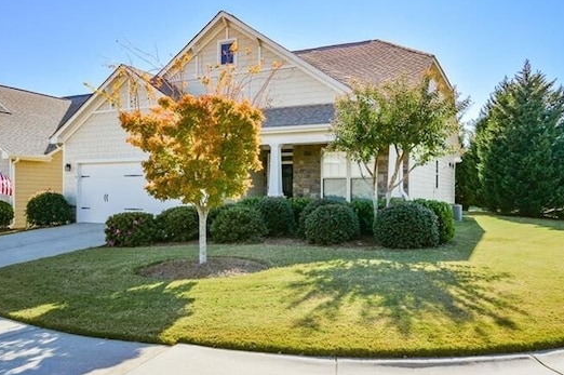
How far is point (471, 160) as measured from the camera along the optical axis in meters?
23.2

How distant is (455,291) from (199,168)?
4.66 metres

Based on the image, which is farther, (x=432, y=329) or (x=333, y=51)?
(x=333, y=51)

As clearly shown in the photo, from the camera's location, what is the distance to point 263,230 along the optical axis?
447 inches

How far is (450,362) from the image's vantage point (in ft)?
13.3

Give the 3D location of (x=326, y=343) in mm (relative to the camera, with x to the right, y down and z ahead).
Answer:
(464, 1620, 4370)

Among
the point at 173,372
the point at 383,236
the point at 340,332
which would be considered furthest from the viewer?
the point at 383,236

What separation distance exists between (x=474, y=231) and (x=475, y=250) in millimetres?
3906

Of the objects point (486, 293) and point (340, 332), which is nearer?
point (340, 332)

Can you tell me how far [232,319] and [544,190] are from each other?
1846cm

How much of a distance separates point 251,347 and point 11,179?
57.1ft

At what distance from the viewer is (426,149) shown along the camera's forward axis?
11.3m

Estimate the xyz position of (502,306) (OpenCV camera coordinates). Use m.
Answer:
(2.84, 1.53, 5.48)

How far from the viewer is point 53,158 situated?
19342 millimetres

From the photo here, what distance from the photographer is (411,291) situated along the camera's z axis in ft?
19.9

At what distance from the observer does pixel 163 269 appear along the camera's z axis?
800 centimetres

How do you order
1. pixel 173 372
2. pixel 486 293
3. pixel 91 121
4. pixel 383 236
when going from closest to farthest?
pixel 173 372, pixel 486 293, pixel 383 236, pixel 91 121

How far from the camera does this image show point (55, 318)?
5.39m

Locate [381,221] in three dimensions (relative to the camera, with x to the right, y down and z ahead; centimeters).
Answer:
(243, 82, 1029)

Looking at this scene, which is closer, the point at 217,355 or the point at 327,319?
the point at 217,355

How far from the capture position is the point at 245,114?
25.1 feet

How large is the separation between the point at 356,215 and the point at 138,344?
24.7ft

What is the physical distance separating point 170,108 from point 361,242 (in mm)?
5927
